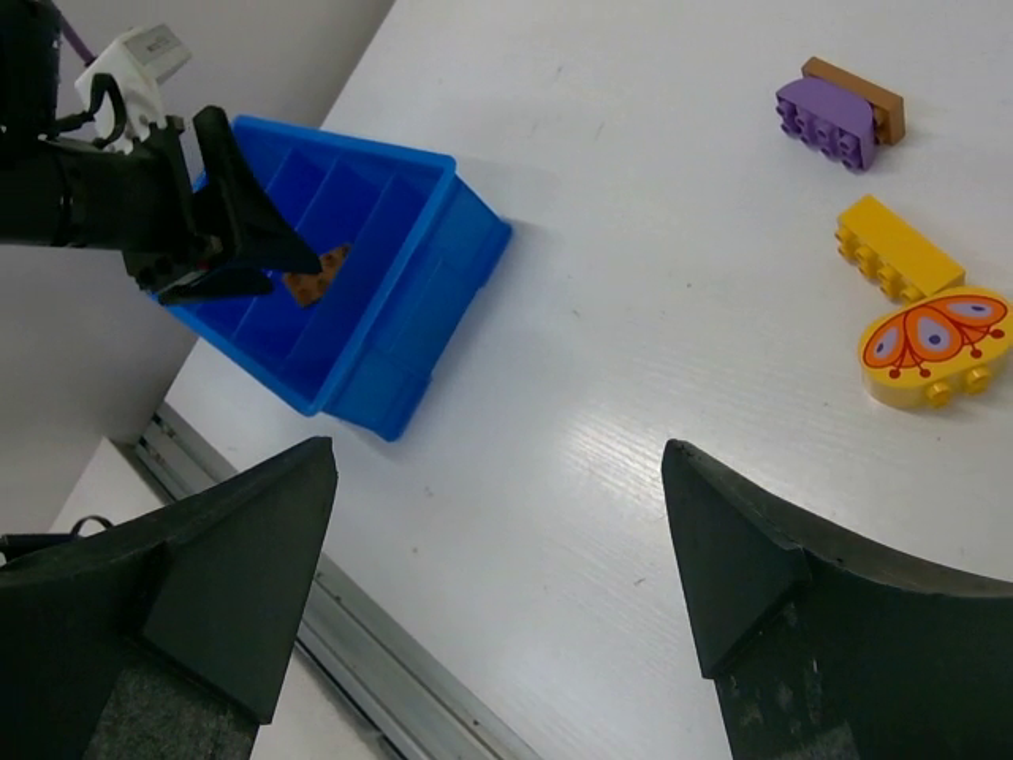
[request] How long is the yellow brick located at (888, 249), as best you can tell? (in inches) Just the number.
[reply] 2.4
